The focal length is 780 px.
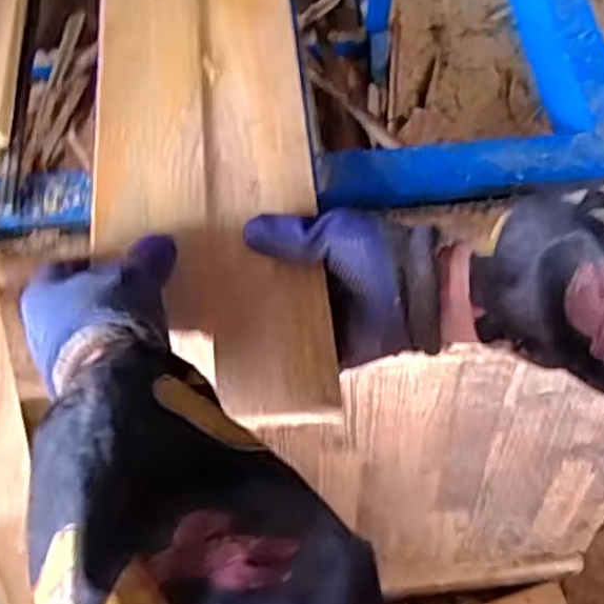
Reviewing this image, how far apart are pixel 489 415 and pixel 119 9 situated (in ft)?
1.70

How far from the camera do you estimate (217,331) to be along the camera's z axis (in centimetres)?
47.5

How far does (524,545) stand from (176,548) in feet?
2.94

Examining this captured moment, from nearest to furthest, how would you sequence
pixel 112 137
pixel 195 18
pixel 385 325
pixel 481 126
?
pixel 385 325 < pixel 112 137 < pixel 195 18 < pixel 481 126

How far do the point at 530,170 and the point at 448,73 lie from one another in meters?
1.10

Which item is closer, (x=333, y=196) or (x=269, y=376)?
(x=269, y=376)

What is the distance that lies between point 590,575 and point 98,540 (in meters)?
1.13

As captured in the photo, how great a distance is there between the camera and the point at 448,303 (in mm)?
446

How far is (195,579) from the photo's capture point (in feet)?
0.87

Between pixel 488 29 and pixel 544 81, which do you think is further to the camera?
pixel 488 29

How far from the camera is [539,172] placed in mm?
557

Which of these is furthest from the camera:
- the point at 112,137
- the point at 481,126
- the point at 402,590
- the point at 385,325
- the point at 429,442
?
the point at 481,126

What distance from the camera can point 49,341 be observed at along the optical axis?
0.40 metres

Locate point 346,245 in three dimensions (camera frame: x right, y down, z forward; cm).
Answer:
(2.6, -3.4, 45.5)

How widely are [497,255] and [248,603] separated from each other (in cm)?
23.9

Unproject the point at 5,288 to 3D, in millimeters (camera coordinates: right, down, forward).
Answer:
(-215, -10, 565)

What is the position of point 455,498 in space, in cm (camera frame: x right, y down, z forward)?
(17.5, 22.1, 93.0)

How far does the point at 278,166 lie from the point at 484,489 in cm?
54.3

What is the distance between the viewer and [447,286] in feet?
1.45

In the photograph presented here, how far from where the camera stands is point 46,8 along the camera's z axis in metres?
1.42

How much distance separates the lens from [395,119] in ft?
4.88

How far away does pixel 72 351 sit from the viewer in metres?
0.39

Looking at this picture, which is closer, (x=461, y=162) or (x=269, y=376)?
(x=269, y=376)
